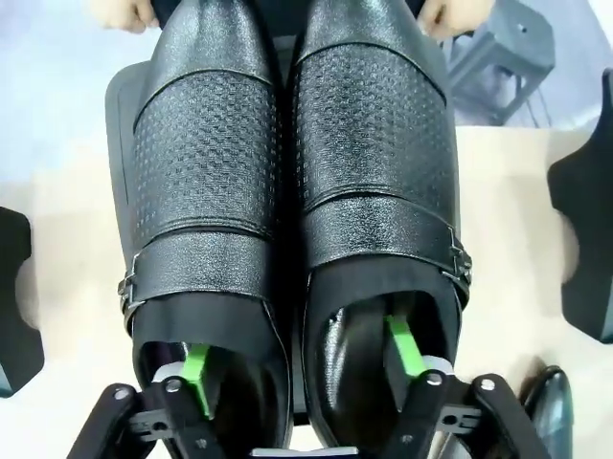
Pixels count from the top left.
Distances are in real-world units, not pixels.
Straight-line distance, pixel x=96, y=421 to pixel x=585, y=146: 381 mm.
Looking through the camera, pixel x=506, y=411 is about 84 mm away.
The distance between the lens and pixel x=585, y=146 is 236 mm.
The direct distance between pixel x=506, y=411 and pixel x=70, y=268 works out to 354 mm.
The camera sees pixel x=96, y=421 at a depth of 82 mm.
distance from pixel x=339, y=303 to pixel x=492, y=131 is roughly 290 mm
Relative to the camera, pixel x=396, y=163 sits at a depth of 121 mm.
